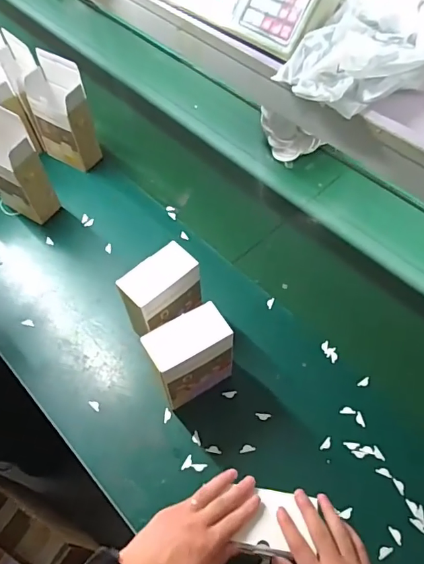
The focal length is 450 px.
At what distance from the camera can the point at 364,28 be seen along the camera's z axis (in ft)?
1.552

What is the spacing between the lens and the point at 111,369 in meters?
0.804

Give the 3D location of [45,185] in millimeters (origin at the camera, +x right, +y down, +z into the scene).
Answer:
(-344, -199, 937)

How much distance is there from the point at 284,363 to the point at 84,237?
19.49 inches

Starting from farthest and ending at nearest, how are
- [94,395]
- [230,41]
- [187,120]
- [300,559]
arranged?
[187,120]
[94,395]
[230,41]
[300,559]

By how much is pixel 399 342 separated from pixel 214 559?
19.27 inches

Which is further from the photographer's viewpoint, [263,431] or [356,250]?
[356,250]

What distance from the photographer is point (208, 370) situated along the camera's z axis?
72.1cm

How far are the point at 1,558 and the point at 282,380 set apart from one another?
0.867 metres

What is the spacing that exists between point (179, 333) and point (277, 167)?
23.19 inches

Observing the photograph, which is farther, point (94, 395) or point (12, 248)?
point (12, 248)

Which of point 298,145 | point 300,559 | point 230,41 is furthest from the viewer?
point 298,145

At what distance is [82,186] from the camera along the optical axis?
1051 millimetres

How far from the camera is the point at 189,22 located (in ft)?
1.899

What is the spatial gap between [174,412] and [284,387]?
0.193 meters

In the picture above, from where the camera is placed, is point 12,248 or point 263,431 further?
point 12,248

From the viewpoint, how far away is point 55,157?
3.508 feet

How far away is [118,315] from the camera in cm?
85.9

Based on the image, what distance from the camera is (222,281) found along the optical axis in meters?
0.905

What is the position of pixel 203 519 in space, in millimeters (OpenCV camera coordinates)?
(-10, 262, 501)

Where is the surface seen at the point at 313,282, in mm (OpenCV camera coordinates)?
(199, 0, 891)

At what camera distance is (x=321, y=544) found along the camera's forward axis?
1.622ft

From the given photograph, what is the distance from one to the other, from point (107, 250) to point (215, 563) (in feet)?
2.050
